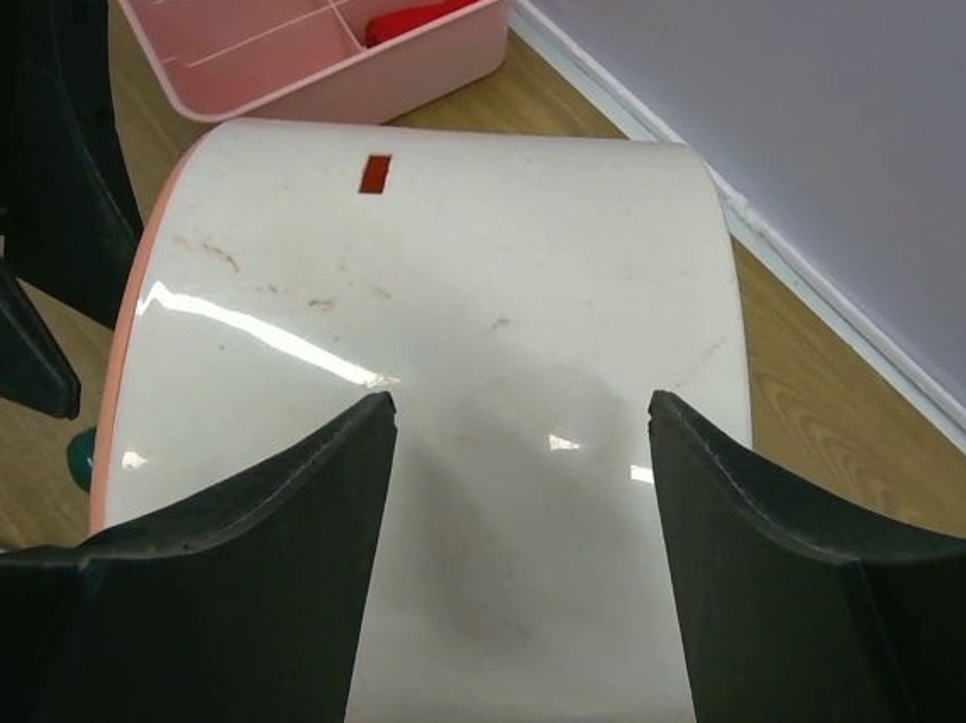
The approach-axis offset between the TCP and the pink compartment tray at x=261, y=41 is 33.8 centimetres.
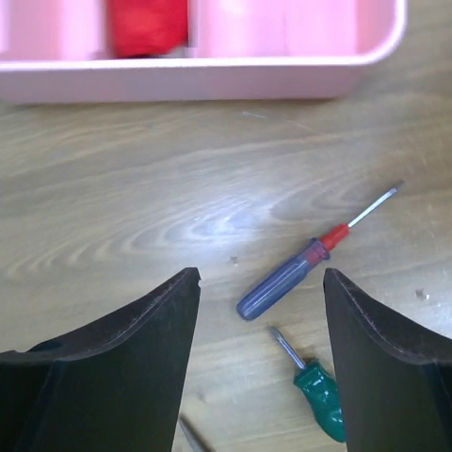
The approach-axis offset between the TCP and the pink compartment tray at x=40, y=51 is 18.7 centimetres.
